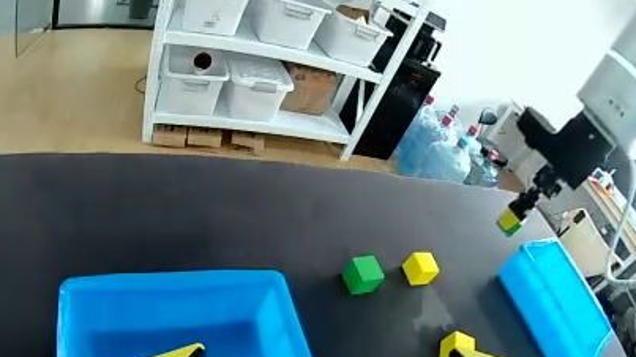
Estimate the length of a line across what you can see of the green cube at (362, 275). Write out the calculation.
Actual span ≈ 4.3 cm
Endpoints: (354, 258), (371, 292)
Span in the image = sqrt((371 - 354)^2 + (292 - 258)^2) = 38 px
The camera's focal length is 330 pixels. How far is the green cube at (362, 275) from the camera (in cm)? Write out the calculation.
Distance from the camera = focal length * actual span / span in the image = 330 * 4.3 / 38 = 37.3 cm
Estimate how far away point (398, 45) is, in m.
1.451
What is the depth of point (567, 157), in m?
0.305
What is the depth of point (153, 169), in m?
0.361
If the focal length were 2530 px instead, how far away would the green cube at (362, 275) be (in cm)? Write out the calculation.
Distance from the camera = focal length * actual span / span in the image = 2530 * 4.3 / 38 = 286.3 cm
